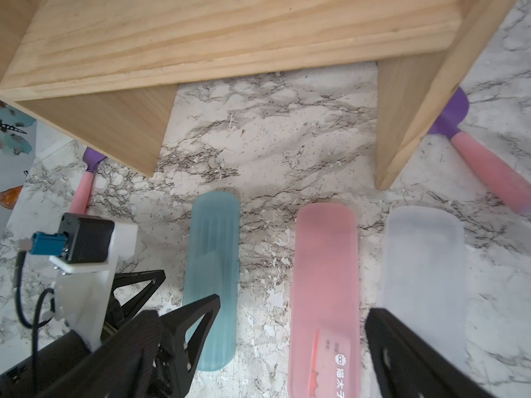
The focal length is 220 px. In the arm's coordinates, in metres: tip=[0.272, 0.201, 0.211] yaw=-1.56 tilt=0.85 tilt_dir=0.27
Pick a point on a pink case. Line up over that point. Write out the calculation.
Pink case: pixel (324, 362)
Spot straight below the gripper: (302, 300)
Error right in the image ≈ 0.019 m
Error up in the image ≈ -0.060 m
Image right, in the arm's axes = (cos(yaw), sin(yaw)) = (cos(-1.56), sin(-1.56)) = (0.011, -1.000)
Image up, in the arm's axes = (-sin(yaw), cos(yaw)) = (1.000, 0.011)
Move = error right × image right + error up × image up = 0.019 × (0.011, -1.000) + (-0.060) × (1.000, 0.011) = (-0.060, -0.020) m
New position = tip + move = (0.272, 0.201) + (-0.060, -0.020) = (0.212, 0.181) m
Length of the move = √((-0.060)² + (-0.020)²) = 0.063 m
Lined up already (within 0.02 m)? 0.063 ≥ 0.02, so no
